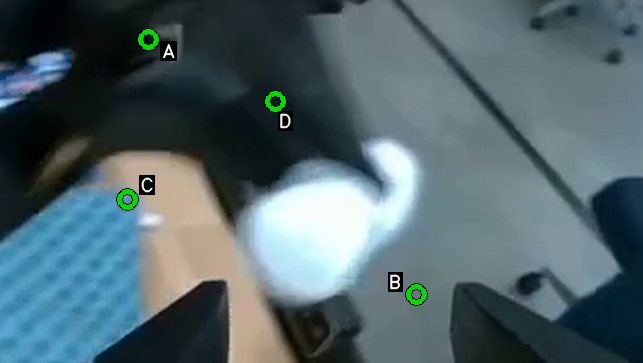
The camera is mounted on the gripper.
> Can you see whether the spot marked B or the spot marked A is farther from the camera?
The spot marked B is more distant.
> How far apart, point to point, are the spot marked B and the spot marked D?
About 57.0 inches, straight-line.
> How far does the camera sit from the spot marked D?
Looks like 7.3 inches.
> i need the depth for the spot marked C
It's roughly 22.0 inches from the lens.
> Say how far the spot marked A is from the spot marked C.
Around 15.7 inches, point to point.
